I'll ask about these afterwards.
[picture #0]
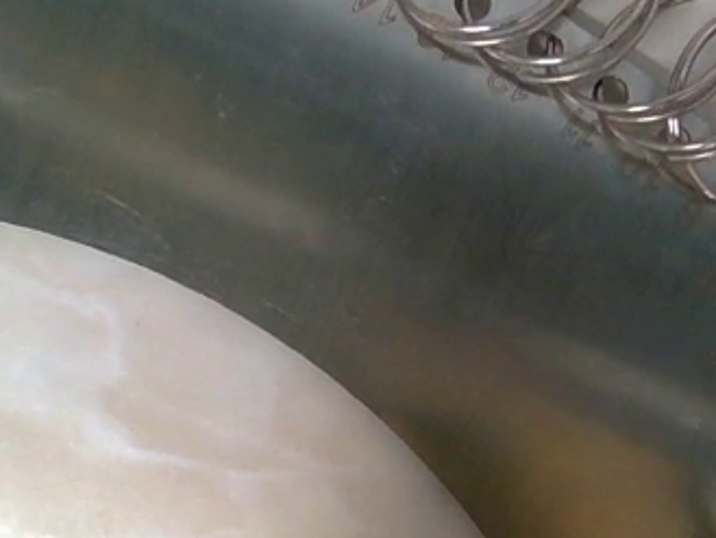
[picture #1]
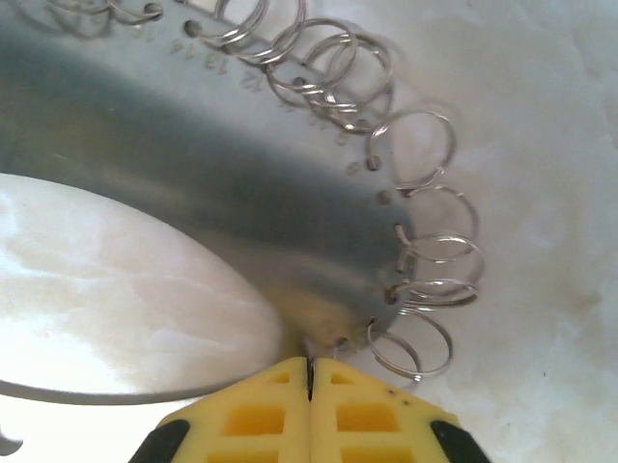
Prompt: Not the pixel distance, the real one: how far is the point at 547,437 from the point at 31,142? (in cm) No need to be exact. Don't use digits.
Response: seventeen centimetres

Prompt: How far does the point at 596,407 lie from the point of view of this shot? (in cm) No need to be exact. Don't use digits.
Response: twelve centimetres

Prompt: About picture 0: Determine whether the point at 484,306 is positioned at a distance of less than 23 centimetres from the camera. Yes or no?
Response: yes

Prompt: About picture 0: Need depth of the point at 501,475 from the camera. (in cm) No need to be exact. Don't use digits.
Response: ten centimetres

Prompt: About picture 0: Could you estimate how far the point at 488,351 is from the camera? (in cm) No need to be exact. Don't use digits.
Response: ten centimetres

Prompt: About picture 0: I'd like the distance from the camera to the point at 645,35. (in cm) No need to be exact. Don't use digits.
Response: ten centimetres

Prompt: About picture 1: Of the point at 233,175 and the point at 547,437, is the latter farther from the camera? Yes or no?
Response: yes

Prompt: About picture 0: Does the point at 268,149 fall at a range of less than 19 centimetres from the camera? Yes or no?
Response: yes

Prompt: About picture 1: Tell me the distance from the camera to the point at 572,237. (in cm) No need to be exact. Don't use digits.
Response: twelve centimetres

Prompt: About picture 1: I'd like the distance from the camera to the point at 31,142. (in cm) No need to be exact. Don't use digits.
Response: nine centimetres

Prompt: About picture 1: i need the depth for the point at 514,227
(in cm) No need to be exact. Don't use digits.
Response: eleven centimetres

